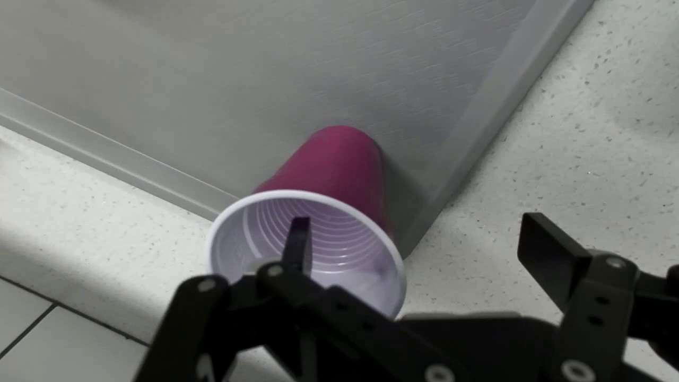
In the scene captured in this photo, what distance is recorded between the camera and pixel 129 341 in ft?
1.401

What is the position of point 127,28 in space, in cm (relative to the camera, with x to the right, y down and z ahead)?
(-14.5, -11.1, 26.4)

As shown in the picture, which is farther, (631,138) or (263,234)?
(631,138)

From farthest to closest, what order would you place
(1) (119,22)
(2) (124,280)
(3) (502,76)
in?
(2) (124,280) → (1) (119,22) → (3) (502,76)

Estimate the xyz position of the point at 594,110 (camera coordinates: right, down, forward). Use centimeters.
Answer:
(15.4, -4.9, 23.7)

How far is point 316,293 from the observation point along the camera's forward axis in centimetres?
9.9

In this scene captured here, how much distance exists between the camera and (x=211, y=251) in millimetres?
168

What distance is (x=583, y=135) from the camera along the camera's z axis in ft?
0.805

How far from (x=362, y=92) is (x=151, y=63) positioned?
150 millimetres

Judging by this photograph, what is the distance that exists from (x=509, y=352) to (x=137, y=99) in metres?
0.296

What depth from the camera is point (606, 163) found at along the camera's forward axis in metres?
0.250

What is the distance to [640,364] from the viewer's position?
32.0 centimetres

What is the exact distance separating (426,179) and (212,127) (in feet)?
0.530

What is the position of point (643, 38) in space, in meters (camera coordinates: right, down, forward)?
(0.167, -0.085, 0.215)

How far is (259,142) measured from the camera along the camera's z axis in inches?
11.35

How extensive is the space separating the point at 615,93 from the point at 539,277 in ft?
0.502

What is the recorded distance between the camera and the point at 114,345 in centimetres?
41.6

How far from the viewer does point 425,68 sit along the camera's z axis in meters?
0.243

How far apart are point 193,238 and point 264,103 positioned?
14.9 cm

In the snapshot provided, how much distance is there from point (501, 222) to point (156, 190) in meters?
0.275

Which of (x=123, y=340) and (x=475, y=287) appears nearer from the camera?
(x=475, y=287)

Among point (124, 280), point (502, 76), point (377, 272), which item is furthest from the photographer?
point (124, 280)

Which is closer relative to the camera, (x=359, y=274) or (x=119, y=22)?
(x=359, y=274)
